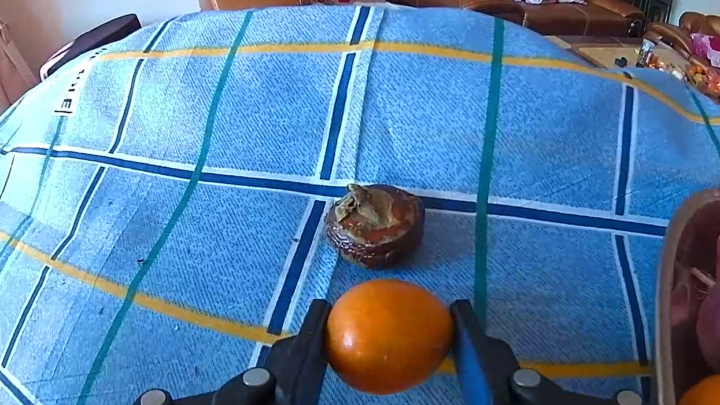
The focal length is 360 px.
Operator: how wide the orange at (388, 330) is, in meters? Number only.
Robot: 0.035
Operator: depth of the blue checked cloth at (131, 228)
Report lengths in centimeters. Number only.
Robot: 15.8
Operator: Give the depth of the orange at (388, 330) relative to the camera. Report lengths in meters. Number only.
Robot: 0.093
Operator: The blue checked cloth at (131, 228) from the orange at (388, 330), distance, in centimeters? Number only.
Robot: 15.7
